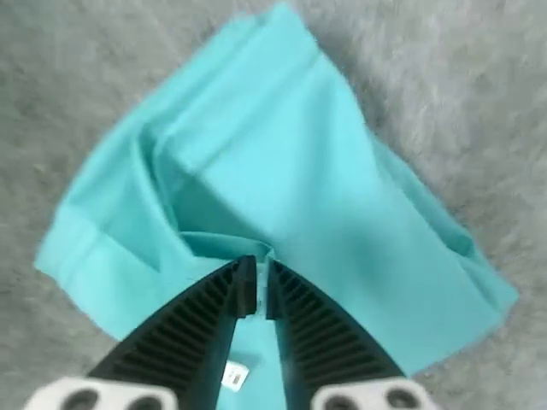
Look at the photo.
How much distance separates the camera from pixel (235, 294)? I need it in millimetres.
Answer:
115 mm
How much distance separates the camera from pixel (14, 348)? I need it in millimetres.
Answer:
190 mm
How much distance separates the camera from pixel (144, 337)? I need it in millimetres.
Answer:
90 mm
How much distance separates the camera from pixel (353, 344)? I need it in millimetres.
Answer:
91 mm
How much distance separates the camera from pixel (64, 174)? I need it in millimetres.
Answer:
166 mm
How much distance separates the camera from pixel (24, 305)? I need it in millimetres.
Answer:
183 mm
